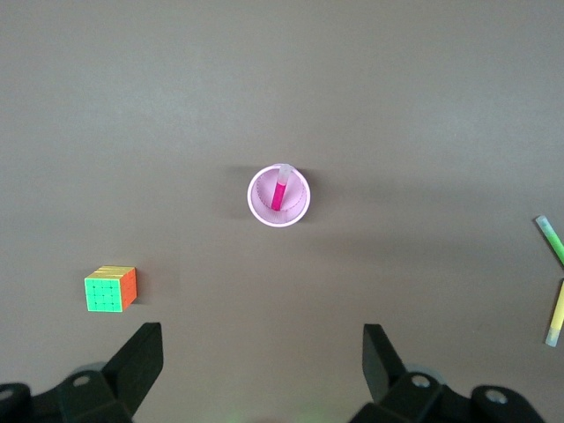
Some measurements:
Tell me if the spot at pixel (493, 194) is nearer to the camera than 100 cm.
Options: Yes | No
Yes
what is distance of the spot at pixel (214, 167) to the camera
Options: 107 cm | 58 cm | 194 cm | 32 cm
58 cm
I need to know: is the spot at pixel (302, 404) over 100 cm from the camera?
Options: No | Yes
No
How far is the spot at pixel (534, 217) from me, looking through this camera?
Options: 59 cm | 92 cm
59 cm
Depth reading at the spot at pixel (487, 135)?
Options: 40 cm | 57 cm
57 cm
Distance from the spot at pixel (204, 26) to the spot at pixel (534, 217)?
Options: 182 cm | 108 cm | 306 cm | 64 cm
64 cm
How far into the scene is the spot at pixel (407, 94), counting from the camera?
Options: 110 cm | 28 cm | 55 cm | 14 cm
55 cm
